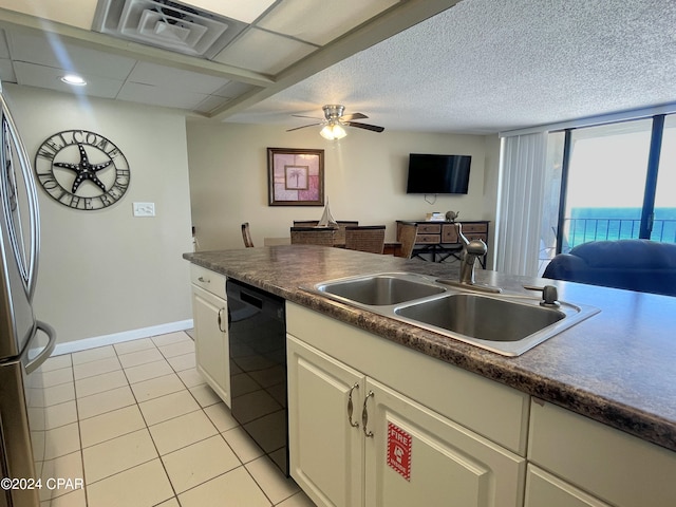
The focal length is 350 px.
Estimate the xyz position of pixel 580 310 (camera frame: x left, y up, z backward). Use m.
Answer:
(-0.71, -0.16, -1.02)

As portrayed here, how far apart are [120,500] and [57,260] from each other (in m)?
2.24

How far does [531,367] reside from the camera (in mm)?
663

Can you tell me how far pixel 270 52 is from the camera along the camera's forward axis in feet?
7.73

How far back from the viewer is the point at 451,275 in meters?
1.56

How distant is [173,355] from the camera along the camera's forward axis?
291cm

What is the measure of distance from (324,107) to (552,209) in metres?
3.59

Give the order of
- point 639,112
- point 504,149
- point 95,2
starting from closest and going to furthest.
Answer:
point 95,2 < point 639,112 < point 504,149

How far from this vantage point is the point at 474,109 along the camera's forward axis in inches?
154

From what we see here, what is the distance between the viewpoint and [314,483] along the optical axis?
128cm

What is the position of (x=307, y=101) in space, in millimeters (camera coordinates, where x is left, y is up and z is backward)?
(301, 1516, -3508)

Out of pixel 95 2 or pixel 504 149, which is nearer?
pixel 95 2

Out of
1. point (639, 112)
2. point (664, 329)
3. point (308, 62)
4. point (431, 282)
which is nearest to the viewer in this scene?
point (664, 329)

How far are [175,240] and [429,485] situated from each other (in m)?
3.24

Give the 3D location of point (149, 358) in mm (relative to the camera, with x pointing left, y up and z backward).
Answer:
(1536, -856, -2857)

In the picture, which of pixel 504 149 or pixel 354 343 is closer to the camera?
pixel 354 343

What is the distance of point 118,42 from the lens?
209 cm

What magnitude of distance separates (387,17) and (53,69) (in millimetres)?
2236

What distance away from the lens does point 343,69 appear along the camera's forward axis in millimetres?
2678

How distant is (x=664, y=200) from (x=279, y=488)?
4959mm

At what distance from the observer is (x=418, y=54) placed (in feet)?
7.99

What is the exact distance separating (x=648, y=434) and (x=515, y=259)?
17.2 feet

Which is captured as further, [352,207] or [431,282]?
[352,207]
